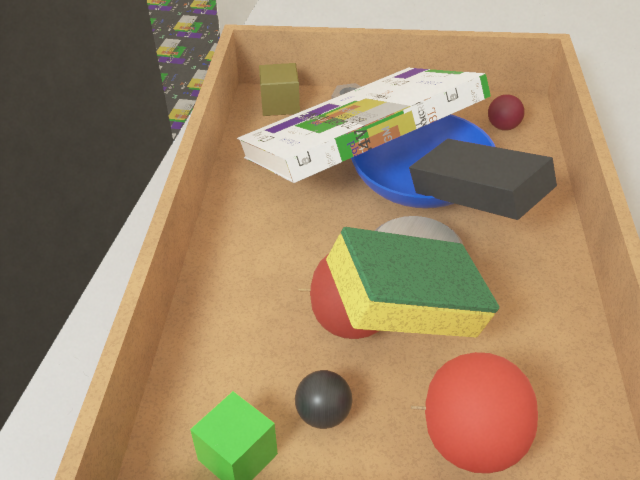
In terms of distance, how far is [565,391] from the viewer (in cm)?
56.3

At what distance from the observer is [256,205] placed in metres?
0.728

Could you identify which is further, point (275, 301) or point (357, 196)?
point (357, 196)

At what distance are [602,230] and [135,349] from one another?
0.410 metres

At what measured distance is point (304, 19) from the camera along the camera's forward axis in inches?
40.19

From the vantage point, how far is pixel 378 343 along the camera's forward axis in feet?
1.966

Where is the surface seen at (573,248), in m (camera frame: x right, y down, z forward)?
(0.238, 0.008, 0.677)

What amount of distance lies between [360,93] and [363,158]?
84 mm

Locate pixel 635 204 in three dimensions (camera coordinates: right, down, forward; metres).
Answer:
(0.317, -0.036, 0.725)

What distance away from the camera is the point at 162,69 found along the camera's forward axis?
253.1 cm

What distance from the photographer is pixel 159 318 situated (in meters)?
0.600

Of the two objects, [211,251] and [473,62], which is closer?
[211,251]

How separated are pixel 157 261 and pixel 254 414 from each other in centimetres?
15.9

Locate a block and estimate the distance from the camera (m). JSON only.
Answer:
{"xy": [279, 89], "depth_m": 0.818}

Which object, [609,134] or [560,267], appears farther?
[609,134]

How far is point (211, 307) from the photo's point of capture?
2.068ft

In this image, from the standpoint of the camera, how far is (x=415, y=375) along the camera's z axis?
576 mm

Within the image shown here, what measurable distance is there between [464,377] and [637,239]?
211 millimetres
